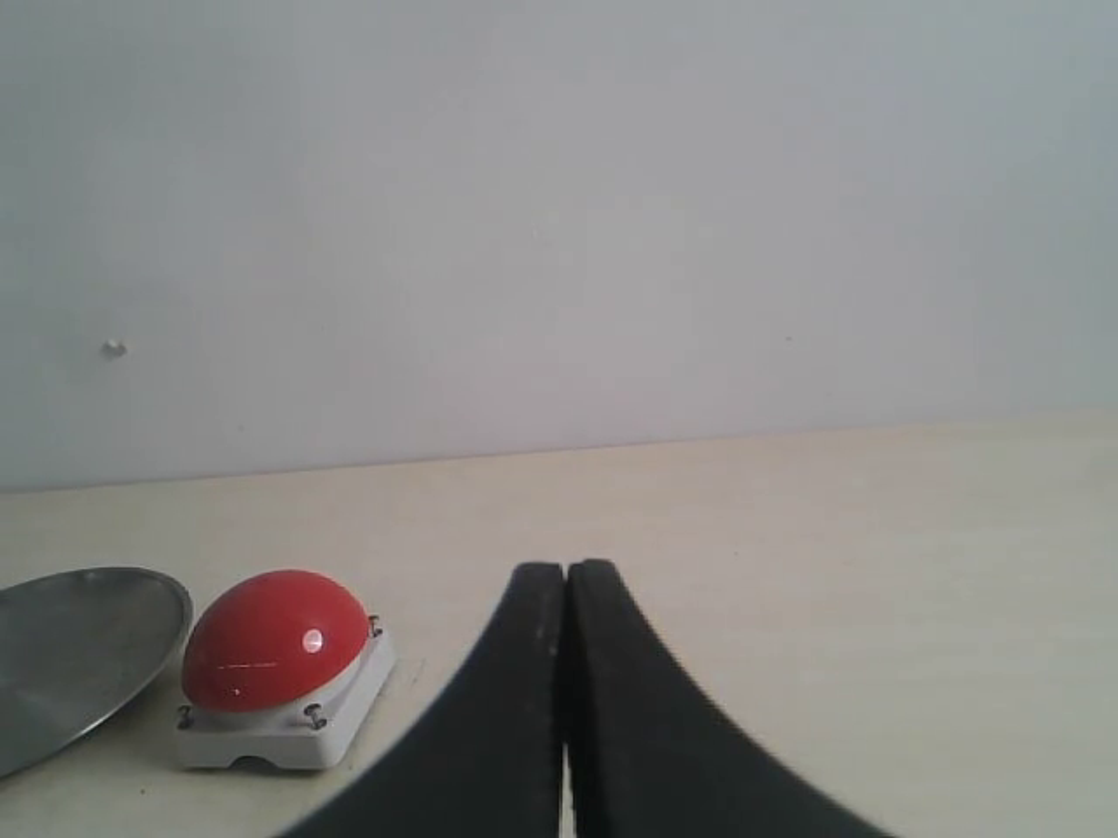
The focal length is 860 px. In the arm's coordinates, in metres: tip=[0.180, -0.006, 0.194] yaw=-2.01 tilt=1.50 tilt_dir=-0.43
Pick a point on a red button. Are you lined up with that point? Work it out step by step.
Red button: at (276, 638)
Going straight down, the gripper lands: below the image
Gap right in the image ≈ -0.153 m
Gap up in the image ≈ 0.230 m
Image right, in the arm's axes = (cos(yaw), sin(yaw)) = (cos(-2.01), sin(-2.01)) = (-0.425, -0.905)
Image up, in the arm's axes = (-sin(yaw), cos(yaw)) = (0.905, -0.425)
Move = gap right × image right + gap up × image up = -0.153 × (-0.425, -0.905) + 0.230 × (0.905, -0.425) = (0.273, 0.041) m
Goal = tip + move = (0.180, -0.006) + (0.273, 0.041) = (0.453, 0.035) m
Length of the move = √(0.273² + 0.041²) = 0.276 m
Lined up (within 0.02 m)? 0.276 ≥ 0.02, so no
